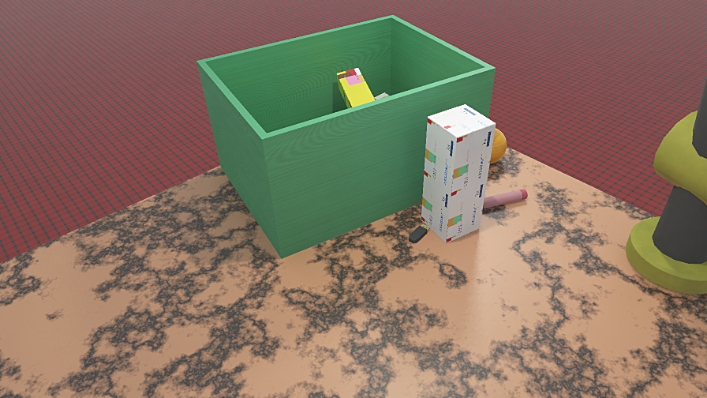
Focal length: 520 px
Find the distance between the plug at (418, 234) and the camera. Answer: 84.6 centimeters
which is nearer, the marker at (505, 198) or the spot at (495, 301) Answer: The spot at (495, 301)
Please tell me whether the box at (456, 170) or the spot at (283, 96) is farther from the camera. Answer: The spot at (283, 96)
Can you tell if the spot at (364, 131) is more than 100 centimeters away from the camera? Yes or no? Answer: No
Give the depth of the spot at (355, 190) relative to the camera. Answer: 82.7 centimeters
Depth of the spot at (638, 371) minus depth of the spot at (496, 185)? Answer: -30.6 centimeters
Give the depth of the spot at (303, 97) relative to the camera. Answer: 103.0 centimeters
